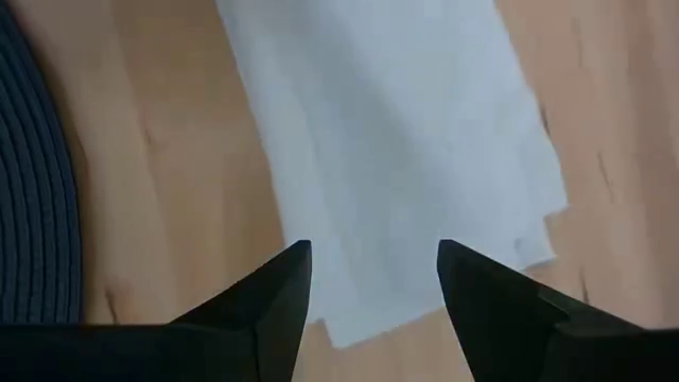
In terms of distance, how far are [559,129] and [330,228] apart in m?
0.128

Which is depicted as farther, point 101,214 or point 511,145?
point 511,145

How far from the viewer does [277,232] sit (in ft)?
0.495

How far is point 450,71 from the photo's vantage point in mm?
165

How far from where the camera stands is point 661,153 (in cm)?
18.4

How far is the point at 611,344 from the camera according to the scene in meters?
0.046

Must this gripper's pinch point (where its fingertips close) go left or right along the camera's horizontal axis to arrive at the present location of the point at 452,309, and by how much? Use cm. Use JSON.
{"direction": "right", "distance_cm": 2.0}

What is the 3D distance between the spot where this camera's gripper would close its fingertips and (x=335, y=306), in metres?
0.057

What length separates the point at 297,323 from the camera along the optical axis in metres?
0.086

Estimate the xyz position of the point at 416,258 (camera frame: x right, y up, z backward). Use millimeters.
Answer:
(35, -31, -161)

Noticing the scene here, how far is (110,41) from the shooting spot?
0.141 meters

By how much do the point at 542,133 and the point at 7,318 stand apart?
0.246 metres

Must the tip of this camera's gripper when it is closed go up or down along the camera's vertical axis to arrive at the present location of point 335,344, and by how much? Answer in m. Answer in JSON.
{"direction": "down", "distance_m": 0.050}

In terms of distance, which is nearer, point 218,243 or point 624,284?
point 218,243

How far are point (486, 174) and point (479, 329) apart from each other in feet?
0.338

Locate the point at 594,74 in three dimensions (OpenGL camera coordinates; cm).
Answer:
(13.3, 6.2, -17.9)

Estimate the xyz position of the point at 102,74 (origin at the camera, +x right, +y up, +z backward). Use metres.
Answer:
(-0.099, 0.049, -0.140)

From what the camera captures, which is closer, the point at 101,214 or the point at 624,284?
the point at 101,214

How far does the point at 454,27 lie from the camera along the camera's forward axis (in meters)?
0.166

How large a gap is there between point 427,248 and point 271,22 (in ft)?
0.410

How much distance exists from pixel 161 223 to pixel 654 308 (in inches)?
9.85

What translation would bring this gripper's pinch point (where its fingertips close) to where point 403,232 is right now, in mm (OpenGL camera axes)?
(18, 0, -51)

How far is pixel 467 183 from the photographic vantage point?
0.165 metres

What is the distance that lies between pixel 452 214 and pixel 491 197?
2.2cm

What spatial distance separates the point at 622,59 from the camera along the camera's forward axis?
18.2 cm
